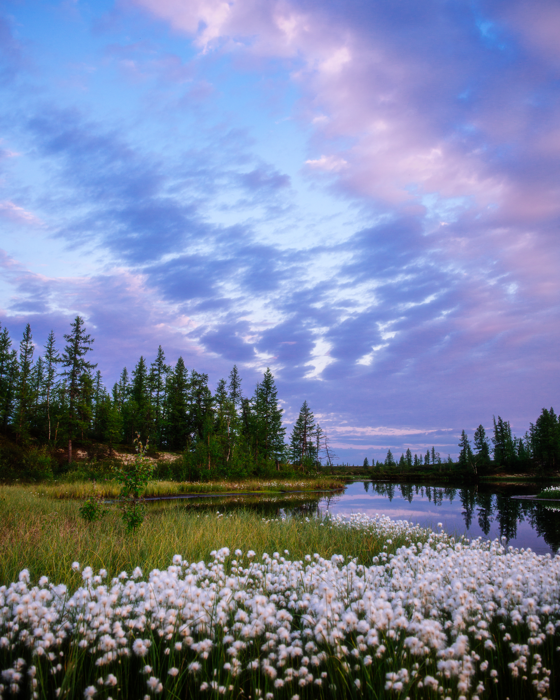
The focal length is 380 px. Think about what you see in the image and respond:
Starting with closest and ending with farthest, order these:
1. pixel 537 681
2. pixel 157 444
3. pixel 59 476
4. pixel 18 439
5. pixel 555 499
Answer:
pixel 537 681, pixel 555 499, pixel 59 476, pixel 18 439, pixel 157 444

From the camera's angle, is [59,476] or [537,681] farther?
[59,476]

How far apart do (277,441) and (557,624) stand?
57.4 meters

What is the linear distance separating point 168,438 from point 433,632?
66914mm

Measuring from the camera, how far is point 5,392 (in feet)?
166

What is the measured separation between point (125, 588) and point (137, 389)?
71.7m

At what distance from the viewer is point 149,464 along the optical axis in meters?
9.79

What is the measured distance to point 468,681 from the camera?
2650 millimetres

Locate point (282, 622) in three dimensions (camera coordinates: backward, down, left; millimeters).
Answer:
(-3502, 2529, -25)

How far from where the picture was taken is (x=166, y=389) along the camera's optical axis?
2766 inches

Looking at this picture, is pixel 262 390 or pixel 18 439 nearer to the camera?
pixel 18 439

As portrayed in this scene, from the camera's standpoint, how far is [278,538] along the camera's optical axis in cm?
916

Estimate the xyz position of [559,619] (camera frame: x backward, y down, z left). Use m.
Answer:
(-3.86, 2.76, -2.86)

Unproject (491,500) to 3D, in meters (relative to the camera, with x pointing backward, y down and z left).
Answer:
(-32.09, 12.80, -18.05)

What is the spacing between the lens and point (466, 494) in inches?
1540

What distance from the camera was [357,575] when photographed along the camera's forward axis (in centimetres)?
581

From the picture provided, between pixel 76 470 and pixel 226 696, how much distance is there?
1611 inches

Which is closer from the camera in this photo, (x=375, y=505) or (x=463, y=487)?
(x=375, y=505)

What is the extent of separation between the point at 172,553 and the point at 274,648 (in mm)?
4499

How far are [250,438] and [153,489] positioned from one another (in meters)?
30.7

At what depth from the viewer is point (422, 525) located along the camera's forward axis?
16.6 meters

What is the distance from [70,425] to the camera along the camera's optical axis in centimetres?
4147

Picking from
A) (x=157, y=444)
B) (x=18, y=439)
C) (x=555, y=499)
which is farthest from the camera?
(x=157, y=444)
